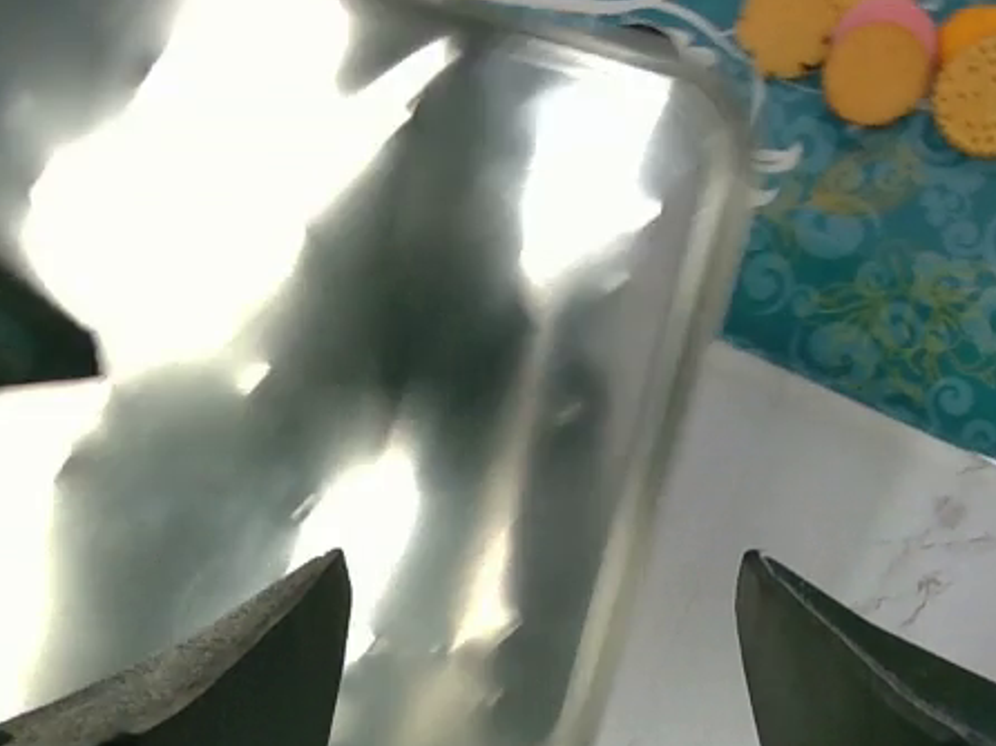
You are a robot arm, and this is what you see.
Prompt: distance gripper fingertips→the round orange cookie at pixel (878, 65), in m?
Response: 0.316 meters

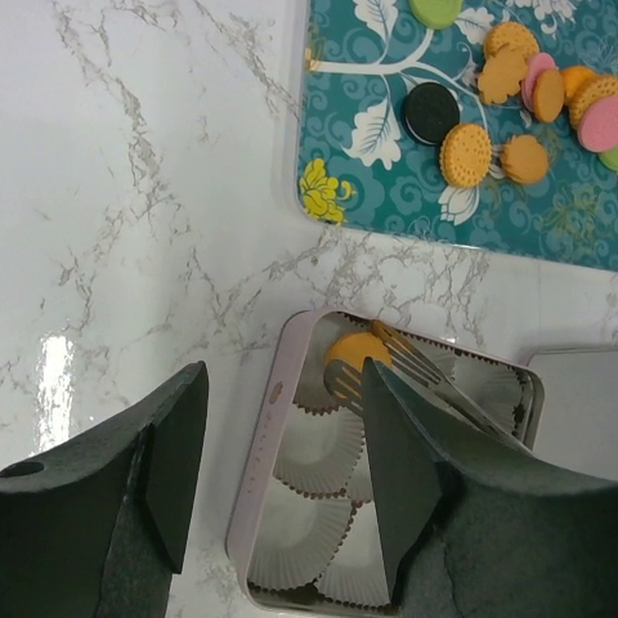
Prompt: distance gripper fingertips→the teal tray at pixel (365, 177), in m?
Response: 0.261 meters

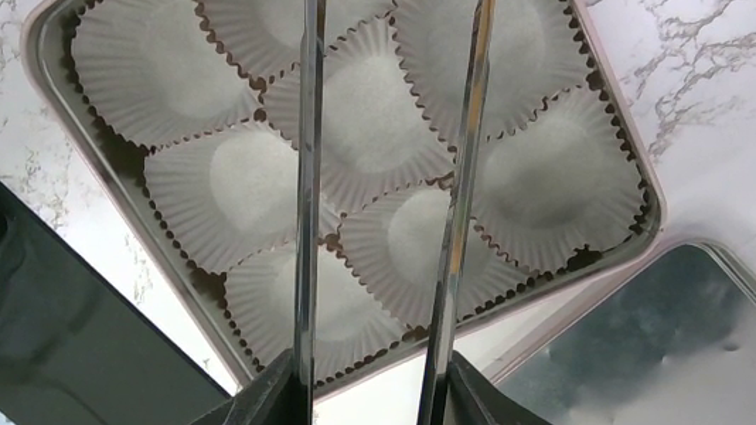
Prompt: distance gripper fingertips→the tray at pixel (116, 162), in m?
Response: 0.154 meters

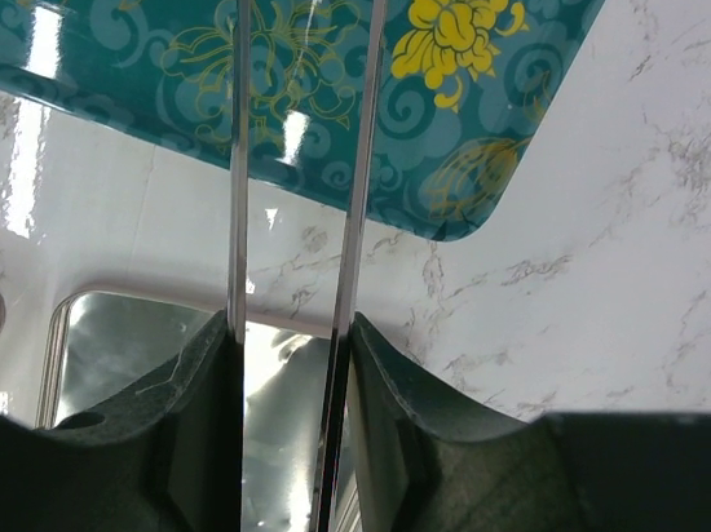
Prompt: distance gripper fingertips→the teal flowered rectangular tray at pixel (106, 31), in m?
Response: 0.136 meters

